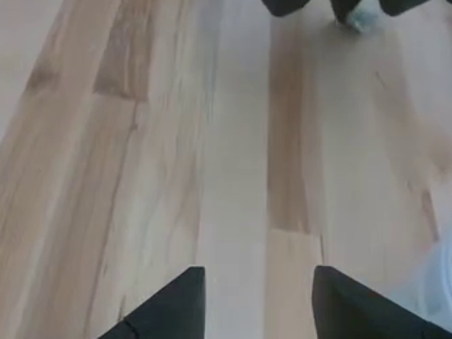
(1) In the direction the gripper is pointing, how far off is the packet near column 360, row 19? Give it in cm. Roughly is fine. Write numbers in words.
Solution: thirty-six centimetres
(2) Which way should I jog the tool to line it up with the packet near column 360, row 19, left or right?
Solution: right
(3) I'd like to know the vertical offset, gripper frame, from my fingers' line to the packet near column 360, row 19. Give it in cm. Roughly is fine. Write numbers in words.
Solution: up eight centimetres
